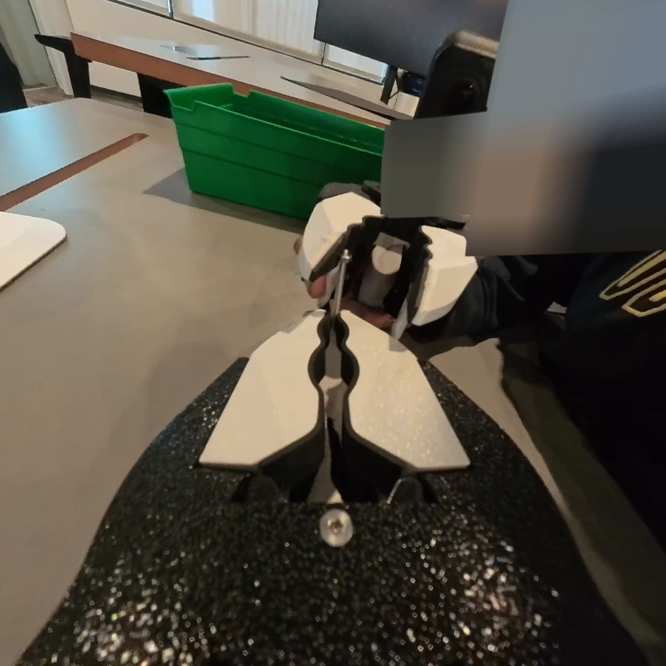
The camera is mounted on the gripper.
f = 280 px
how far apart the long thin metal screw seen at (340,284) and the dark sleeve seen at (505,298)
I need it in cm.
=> 24
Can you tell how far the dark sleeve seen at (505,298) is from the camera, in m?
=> 0.28
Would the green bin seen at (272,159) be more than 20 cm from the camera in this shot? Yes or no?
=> yes
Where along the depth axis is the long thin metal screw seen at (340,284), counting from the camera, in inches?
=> 5
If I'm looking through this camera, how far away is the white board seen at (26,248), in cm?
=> 23
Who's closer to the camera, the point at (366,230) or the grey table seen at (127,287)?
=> point at (366,230)
